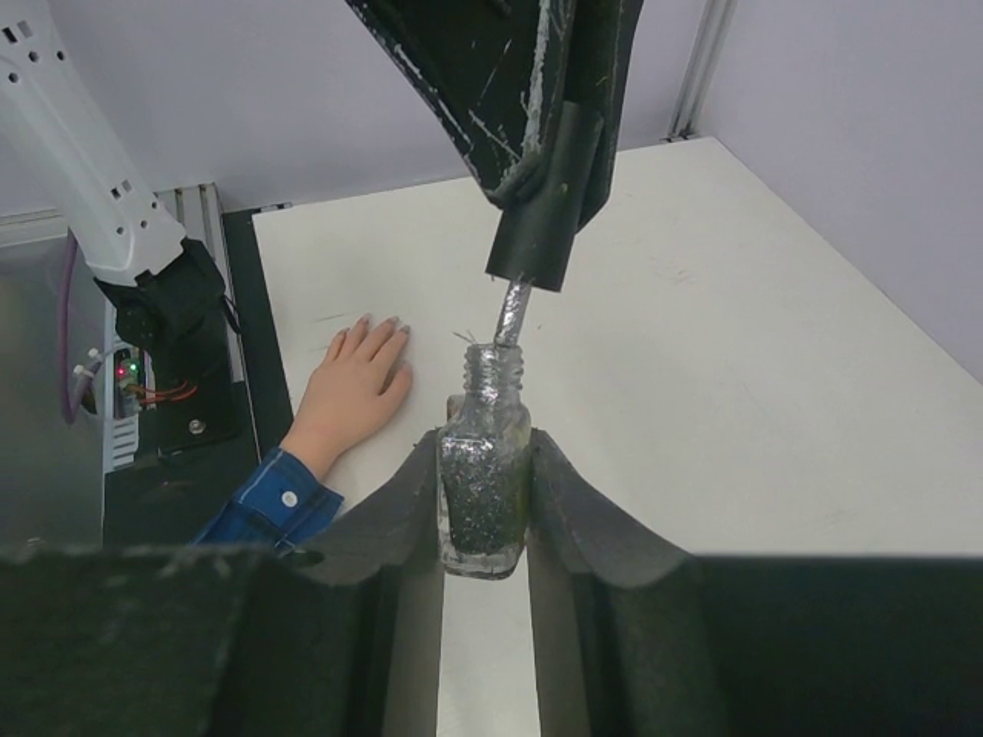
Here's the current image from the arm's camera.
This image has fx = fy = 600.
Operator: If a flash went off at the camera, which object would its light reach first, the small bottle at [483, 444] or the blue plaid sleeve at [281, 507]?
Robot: The small bottle.
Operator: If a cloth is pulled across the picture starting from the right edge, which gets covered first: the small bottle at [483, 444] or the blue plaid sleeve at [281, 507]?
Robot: The small bottle.
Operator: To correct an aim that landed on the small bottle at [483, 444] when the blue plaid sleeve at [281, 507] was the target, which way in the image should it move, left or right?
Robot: Left.
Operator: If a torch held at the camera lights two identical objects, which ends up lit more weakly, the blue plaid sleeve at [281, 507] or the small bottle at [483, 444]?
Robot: The blue plaid sleeve.
